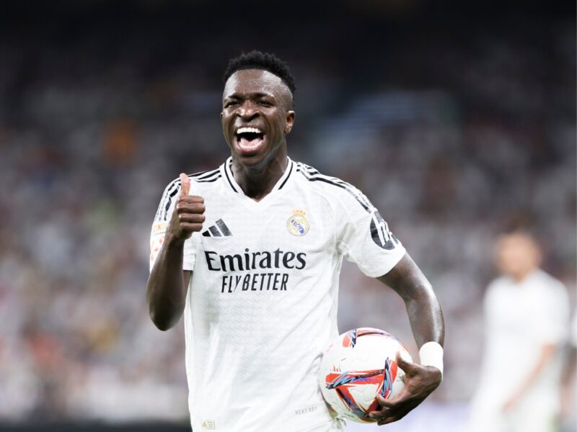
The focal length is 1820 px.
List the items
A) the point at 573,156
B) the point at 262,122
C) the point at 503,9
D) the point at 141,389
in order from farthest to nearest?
the point at 503,9 > the point at 573,156 > the point at 141,389 > the point at 262,122

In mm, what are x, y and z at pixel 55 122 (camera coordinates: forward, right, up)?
(31594, -4040, 1622)

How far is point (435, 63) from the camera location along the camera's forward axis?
32406 millimetres

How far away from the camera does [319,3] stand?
35281mm

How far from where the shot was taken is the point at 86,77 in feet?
109

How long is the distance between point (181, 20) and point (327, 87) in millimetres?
4063

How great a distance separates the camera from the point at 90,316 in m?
24.7

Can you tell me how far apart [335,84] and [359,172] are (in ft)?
13.5

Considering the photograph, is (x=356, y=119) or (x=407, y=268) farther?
(x=356, y=119)

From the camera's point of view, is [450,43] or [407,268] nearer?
[407,268]

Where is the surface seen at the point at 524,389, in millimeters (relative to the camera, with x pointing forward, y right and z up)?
(14773, 1919, -1415)

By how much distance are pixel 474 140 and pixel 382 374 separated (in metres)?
22.6

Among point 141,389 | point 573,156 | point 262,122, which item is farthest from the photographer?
point 573,156

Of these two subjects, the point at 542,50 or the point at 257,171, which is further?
the point at 542,50

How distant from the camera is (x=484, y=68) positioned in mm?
31719

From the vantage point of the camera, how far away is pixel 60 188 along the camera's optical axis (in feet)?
94.8

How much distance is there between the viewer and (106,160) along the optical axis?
29953 millimetres

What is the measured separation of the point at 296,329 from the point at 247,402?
364 mm

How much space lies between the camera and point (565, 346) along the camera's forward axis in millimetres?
17359

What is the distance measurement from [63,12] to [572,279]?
1473cm

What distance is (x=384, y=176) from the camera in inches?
1116

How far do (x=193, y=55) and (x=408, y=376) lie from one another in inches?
1091

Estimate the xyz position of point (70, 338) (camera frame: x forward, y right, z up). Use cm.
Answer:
(2428, -291, -163)
